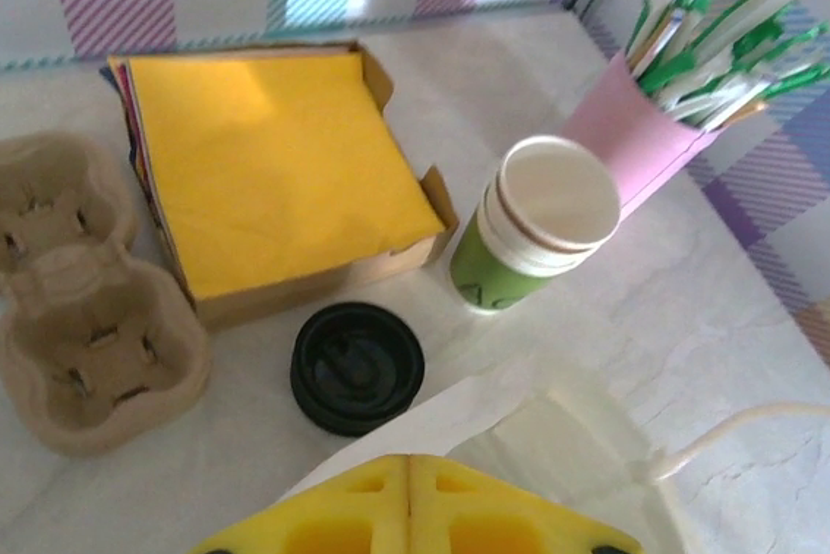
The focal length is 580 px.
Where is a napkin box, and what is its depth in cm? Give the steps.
Pixel: (274, 159)
Edge pixels: (147, 199), (386, 123)
Size in pixels = √((386 − 147)² + (199 − 123)²) = 251 px
Actual size ≈ 20.8 cm
Distance from the camera = focal length × actual size / size in pixels = 580 × 20.8 / 251 = 48.1 cm
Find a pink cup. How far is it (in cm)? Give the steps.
Pixel: (633, 138)
Edge pixels: (595, 84), (674, 174)
Size in pixels = √((674 − 595)² + (174 − 84)²) = 120 px
Actual size ≈ 10.0 cm
Distance from the camera = focal length × actual size / size in pixels = 580 × 10.0 / 120 = 48.3 cm
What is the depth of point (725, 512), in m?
0.47
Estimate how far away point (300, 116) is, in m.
0.48
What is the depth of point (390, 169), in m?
0.48
